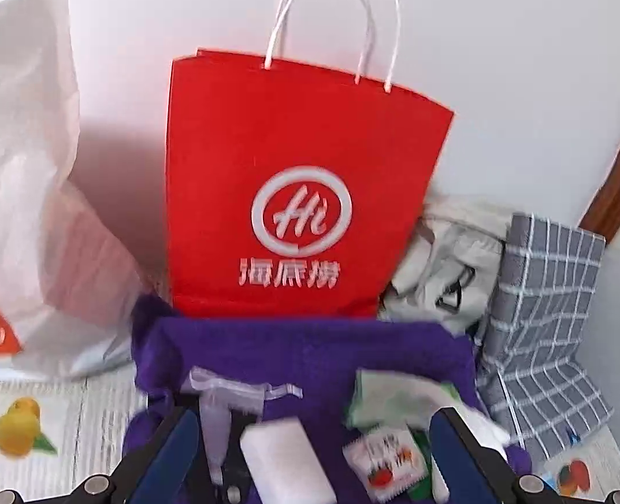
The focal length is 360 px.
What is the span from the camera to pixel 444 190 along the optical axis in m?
0.465

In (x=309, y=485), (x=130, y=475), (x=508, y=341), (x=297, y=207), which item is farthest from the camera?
(x=508, y=341)

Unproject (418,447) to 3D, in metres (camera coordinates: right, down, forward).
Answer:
(0.101, 0.175, 0.279)

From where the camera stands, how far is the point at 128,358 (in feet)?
1.004

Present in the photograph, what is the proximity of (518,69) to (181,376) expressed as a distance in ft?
1.765

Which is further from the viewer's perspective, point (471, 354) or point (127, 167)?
point (471, 354)

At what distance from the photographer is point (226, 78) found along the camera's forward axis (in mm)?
225

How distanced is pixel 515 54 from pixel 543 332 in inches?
14.58

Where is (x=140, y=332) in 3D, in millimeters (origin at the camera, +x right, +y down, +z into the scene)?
(-164, 72, 309)

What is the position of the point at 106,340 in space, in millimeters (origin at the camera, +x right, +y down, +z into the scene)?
(-186, 73, 277)

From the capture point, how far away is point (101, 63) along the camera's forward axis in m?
0.270

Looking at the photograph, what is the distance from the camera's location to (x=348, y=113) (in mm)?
259

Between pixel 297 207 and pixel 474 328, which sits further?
pixel 474 328

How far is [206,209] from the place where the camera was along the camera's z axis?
28.2 centimetres

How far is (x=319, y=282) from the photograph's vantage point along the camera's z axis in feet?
1.153

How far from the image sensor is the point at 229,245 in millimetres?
307

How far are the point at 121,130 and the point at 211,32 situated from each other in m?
0.132

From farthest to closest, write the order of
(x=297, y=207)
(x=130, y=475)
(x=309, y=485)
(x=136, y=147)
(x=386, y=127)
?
(x=136, y=147) > (x=297, y=207) > (x=386, y=127) > (x=309, y=485) > (x=130, y=475)

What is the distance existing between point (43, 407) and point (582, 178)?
839 mm

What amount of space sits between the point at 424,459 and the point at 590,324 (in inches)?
22.16

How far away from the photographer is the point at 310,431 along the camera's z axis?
0.975 ft

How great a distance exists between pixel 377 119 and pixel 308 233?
11.5 centimetres

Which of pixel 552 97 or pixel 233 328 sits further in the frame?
pixel 552 97
